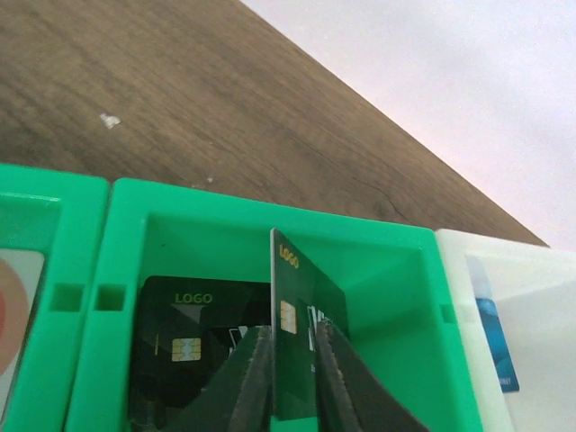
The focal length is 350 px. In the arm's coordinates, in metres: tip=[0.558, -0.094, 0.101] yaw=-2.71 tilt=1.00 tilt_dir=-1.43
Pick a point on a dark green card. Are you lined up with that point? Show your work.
Dark green card: at (301, 315)
Where the gripper would land if lowered straight down: (293, 347)
Gap right in the image ≈ 0.005 m
Gap up in the image ≈ 0.011 m
Image right, in the arm's axes = (cos(yaw), sin(yaw)) = (cos(-2.71), sin(-2.71)) = (-0.908, -0.418)
Image up, in the arm's axes = (-sin(yaw), cos(yaw)) = (0.418, -0.908)
Move = gap right × image right + gap up × image up = 0.005 × (-0.908, -0.418) + 0.011 × (0.418, -0.908) = (0.000, -0.012) m
Goal = tip + move = (0.558, -0.094) + (0.000, -0.012) = (0.558, -0.106) m
Length of the move = √(0.000² + (-0.012)²) = 0.012 m
Lined up (within 0.02 m)? 0.012 < 0.02, so yes
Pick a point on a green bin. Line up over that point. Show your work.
Green bin: at (378, 243)
Where the gripper would land if lowered straight down: (293, 347)
Gap right in the image ≈ 0.040 m
Gap up in the image ≈ 0.042 m
Image right, in the arm's axes = (cos(yaw), sin(yaw)) = (cos(-2.71), sin(-2.71)) = (-0.908, -0.418)
Image up, in the arm's axes = (-sin(yaw), cos(yaw)) = (0.418, -0.908)
Move = gap right × image right + gap up × image up = 0.040 × (-0.908, -0.418) + 0.042 × (0.418, -0.908) = (-0.019, -0.055) m
Goal = tip + move = (0.558, -0.094) + (-0.019, -0.055) = (0.539, -0.149) m
Length of the move = √((-0.019)² + (-0.055)²) = 0.058 m
Already lined up (within 0.02 m)? 0.058 ≥ 0.02, so no
